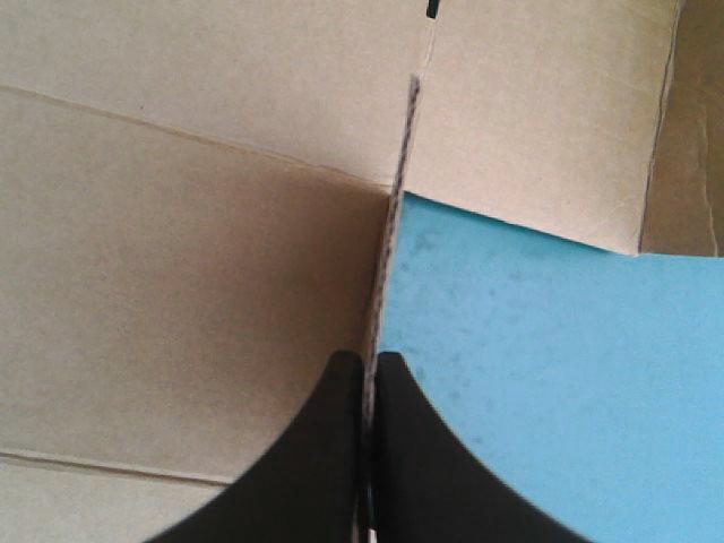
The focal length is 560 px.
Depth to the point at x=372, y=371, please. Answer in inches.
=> 4.2 inches.
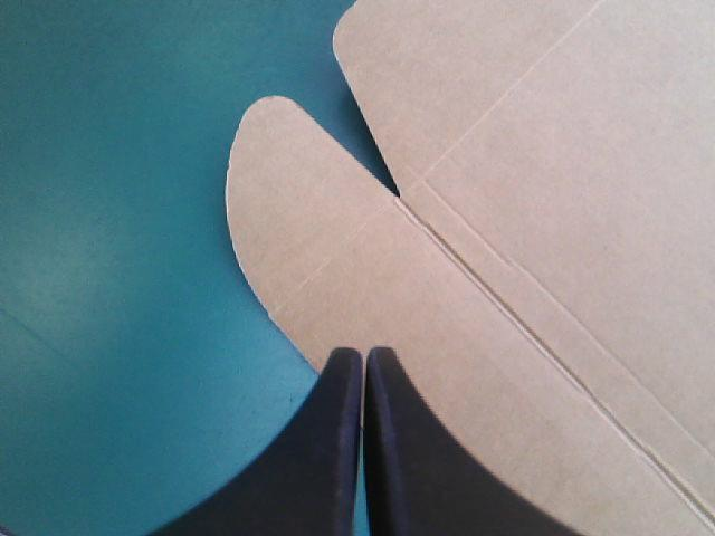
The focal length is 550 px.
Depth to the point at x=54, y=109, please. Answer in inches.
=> 13.5 inches.
